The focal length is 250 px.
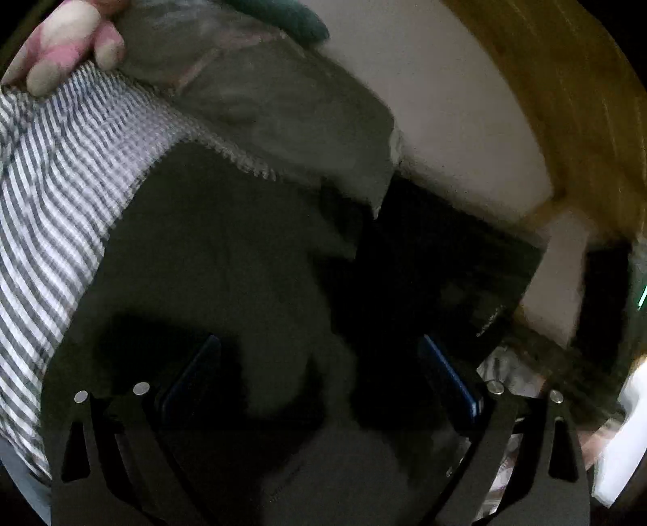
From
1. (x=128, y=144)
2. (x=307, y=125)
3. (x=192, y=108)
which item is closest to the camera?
(x=128, y=144)

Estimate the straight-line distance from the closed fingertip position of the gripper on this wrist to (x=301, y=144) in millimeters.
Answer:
460

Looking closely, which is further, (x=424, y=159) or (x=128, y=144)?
(x=424, y=159)

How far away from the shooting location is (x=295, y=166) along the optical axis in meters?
0.474

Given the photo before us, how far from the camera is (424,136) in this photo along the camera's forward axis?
113.8 centimetres

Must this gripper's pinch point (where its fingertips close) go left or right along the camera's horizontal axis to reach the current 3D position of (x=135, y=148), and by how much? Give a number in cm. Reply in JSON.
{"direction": "left", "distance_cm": 24.2}

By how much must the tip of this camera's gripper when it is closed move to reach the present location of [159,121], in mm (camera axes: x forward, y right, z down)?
(137, -252, -262)

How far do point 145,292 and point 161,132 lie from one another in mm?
247

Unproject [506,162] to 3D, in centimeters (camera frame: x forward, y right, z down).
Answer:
(111.7, 110.4, -65.3)

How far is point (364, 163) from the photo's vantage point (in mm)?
544

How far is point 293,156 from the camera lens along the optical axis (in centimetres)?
47.7

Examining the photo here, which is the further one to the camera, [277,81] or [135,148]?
[277,81]

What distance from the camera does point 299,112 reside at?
17.84 inches

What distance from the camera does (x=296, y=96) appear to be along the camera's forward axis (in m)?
0.444

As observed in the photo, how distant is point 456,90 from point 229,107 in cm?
116.9

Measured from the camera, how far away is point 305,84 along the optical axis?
1.509ft

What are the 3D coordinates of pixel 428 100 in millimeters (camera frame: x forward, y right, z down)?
(984, 532, -867)

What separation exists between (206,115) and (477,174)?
1.472m

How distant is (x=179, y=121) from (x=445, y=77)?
49.11 inches

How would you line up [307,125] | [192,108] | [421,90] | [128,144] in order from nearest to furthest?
[128,144], [192,108], [307,125], [421,90]

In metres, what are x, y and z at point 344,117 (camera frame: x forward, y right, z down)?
(0.521, 0.047, -0.369)

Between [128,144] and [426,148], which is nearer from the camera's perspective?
[128,144]

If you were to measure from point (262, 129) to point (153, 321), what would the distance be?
0.418 meters

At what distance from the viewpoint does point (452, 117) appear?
1.021 meters

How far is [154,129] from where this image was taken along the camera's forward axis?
25.6 cm

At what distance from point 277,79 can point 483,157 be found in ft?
4.222
